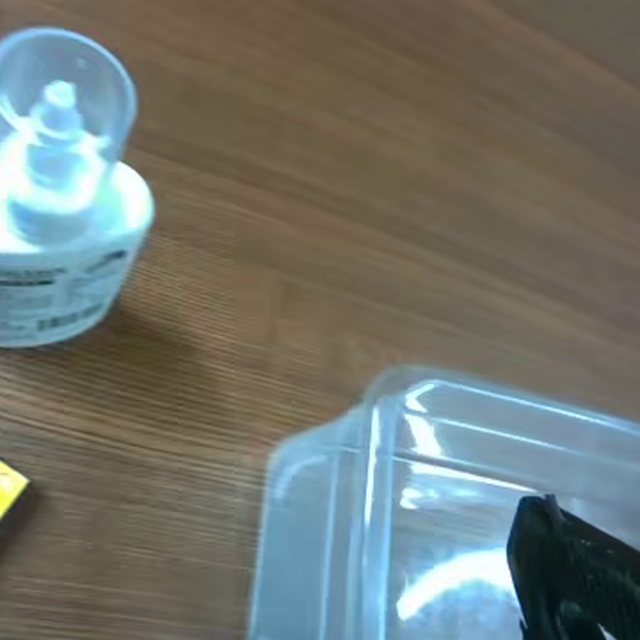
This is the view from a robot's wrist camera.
[request] How far in front of the tool tip does the container at pixel 363,480 sit along the approach axis, ignoring sideways offset? Roughly is fine. Use a full sentence.
[reply] Along where the gripper points, the separation between its tips and the container at pixel 363,480 is 0.06 m.
[request] Work out how the tool tip must move in its own frame to touch the white dropper bottle. Roughly is fine. Use a full sentence.
[reply] To land the fingertips on the white dropper bottle, translate the gripper 0.05 m to the left, 0.04 m up and 0.06 m forward.
[request] L/R offset to the container at pixel 363,480 from the tips? Roughly is fine. Use a full sentence.
[reply] The left-right offset of the container at pixel 363,480 with respect to the end effector is 0.04 m to the right.
